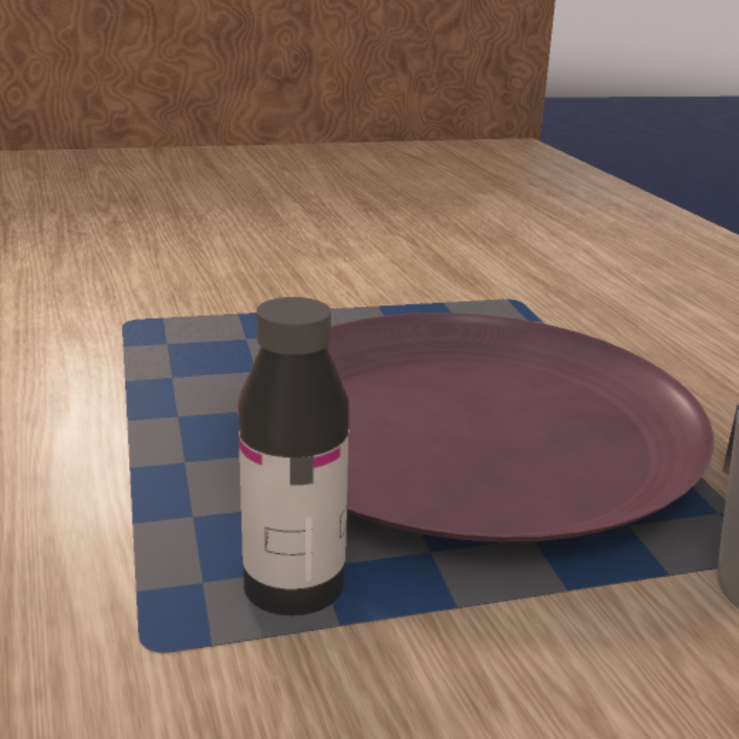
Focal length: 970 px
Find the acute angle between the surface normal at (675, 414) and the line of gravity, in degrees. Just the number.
34
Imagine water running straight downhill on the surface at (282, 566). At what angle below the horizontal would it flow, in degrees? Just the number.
90
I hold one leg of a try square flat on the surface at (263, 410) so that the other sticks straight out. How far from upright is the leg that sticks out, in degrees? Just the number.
69
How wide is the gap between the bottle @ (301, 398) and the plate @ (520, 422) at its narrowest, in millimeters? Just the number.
11
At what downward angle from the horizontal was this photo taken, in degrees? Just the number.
25
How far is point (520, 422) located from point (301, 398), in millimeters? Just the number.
240
